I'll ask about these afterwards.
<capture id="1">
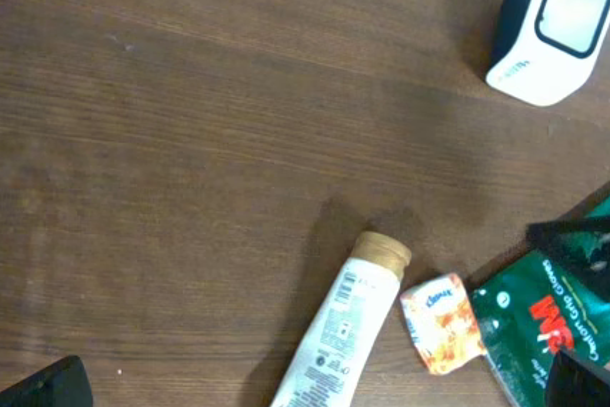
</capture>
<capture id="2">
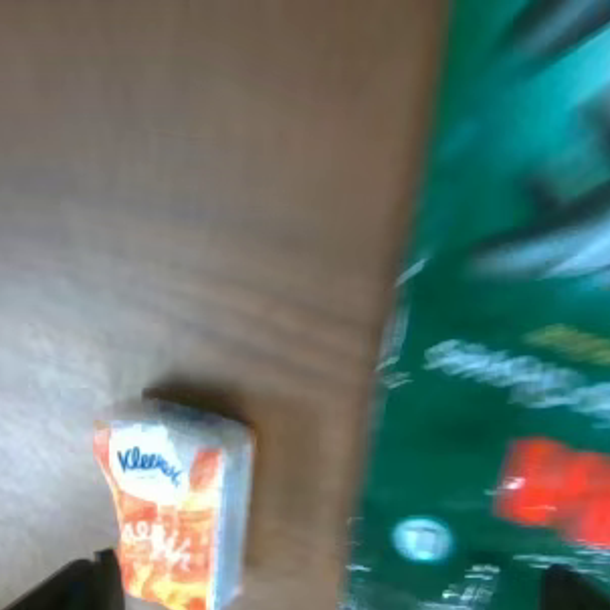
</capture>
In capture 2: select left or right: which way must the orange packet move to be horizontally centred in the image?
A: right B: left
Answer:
A
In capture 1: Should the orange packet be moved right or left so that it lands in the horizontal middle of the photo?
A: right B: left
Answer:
B
